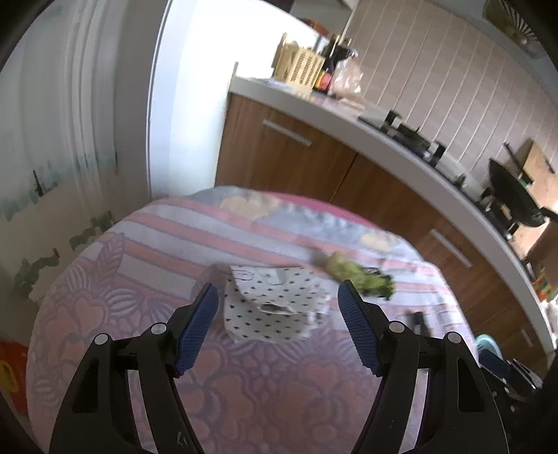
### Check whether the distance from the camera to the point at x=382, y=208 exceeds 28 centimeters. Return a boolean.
true

